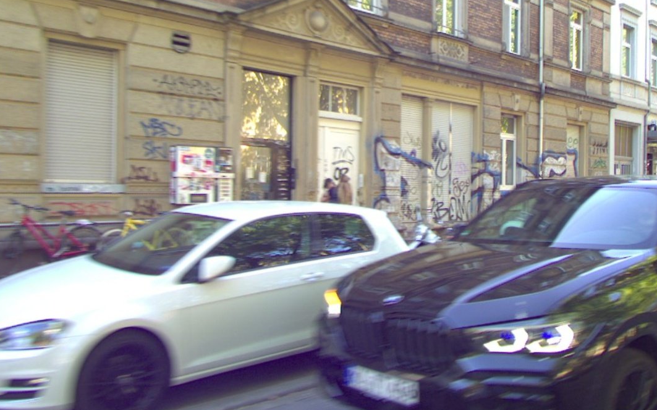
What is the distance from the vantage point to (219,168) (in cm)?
1145

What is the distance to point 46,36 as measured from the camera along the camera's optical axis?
32.6ft

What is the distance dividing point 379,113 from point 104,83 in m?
6.40

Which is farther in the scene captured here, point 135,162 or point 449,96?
point 449,96

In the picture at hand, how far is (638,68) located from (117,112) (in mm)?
20581

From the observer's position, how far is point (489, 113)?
17.4 meters

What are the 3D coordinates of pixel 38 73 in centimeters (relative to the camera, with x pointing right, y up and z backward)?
(-455, 198, -969)

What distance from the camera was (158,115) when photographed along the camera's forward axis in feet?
36.2

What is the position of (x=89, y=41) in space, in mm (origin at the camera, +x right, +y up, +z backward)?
(-4008, 2650, -10353)

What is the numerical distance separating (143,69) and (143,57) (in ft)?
0.68

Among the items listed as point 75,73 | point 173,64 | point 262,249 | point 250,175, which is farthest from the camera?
point 250,175

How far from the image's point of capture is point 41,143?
9884 millimetres

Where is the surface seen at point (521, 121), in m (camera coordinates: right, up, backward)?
(6.02, 2.50, -18.88)

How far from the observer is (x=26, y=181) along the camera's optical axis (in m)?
9.69

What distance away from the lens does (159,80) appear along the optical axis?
36.0 ft

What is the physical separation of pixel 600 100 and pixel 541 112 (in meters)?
3.59

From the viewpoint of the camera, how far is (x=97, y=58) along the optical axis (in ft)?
34.8

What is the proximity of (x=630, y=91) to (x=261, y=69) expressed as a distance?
54.5 feet

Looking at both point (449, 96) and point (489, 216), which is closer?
point (489, 216)

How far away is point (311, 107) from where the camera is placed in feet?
43.4

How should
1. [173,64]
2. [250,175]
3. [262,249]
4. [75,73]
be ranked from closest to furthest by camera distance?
1. [262,249]
2. [75,73]
3. [173,64]
4. [250,175]

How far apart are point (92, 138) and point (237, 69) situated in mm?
3034

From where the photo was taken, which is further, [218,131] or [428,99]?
[428,99]
